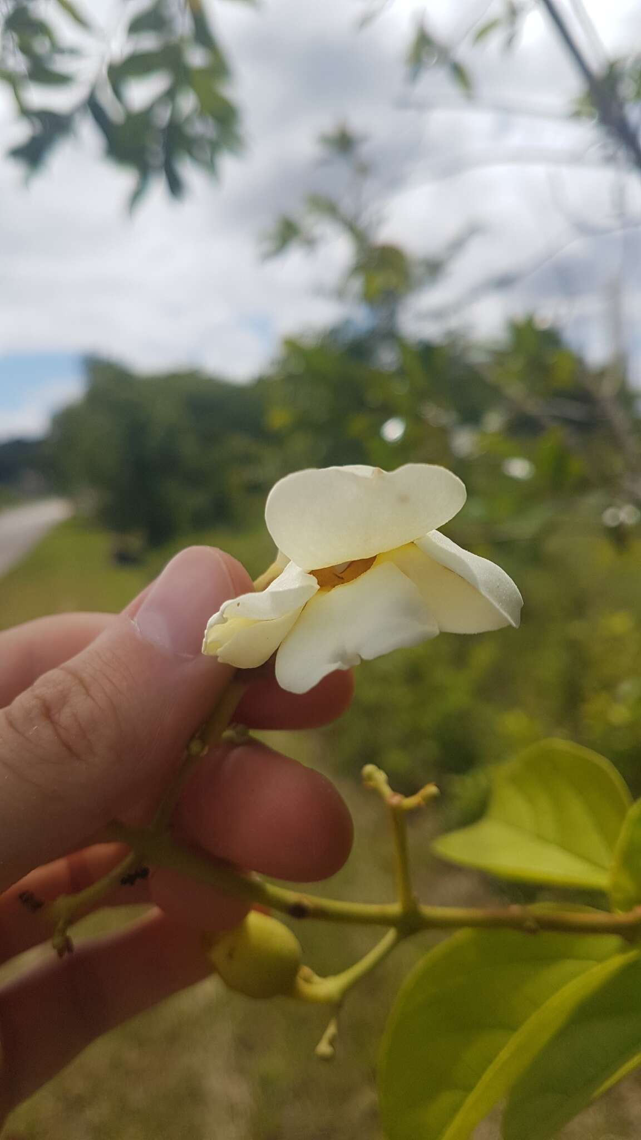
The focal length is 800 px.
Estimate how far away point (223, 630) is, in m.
0.099
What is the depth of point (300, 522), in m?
0.095
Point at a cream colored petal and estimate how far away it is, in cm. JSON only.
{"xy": [358, 511], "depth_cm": 9.4}
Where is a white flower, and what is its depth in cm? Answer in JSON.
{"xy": [360, 575], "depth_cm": 10.2}
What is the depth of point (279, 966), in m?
0.132
